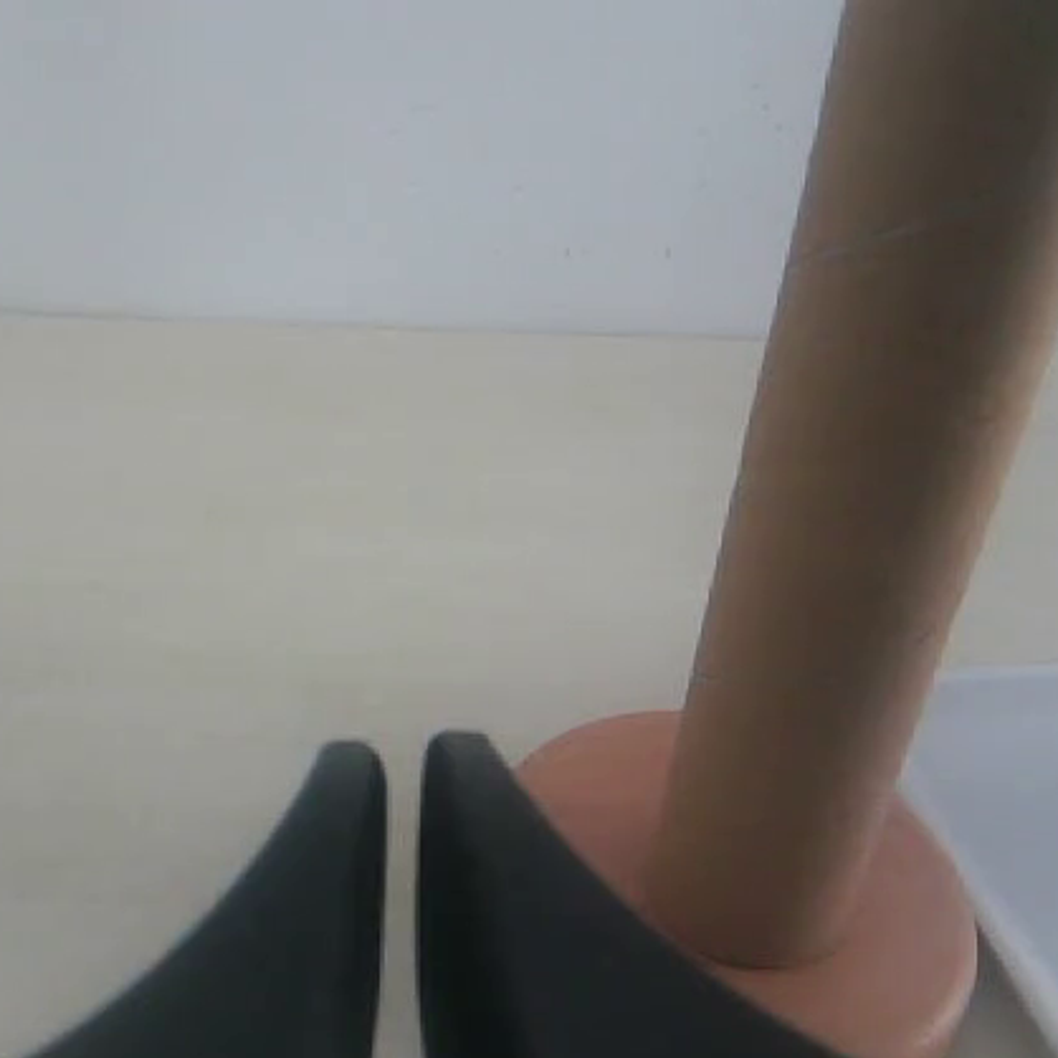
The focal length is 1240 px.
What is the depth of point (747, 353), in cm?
68.5
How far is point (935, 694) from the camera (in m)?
0.431
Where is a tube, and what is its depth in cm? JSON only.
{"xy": [864, 482], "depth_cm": 23.3}
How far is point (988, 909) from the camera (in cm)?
35.0
